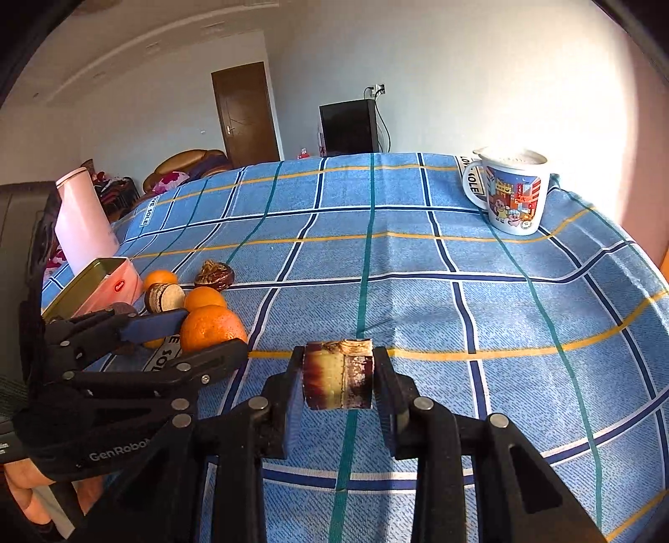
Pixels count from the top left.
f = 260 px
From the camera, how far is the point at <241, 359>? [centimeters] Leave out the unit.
14.0
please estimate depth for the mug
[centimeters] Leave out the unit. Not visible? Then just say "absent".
22.6
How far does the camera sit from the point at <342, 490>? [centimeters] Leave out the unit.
9.3
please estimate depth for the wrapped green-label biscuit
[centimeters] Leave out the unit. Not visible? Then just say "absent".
absent
